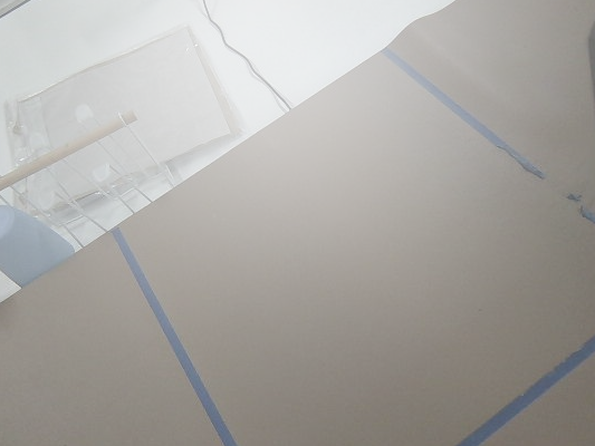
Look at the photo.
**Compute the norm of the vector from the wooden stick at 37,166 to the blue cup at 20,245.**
3.7 in

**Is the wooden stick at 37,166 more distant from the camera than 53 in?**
no

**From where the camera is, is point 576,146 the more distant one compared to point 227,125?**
no

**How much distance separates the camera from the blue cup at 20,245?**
22.4 in

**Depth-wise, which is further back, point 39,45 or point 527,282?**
point 39,45

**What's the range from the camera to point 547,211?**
20.6 in

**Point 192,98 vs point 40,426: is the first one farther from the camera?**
yes

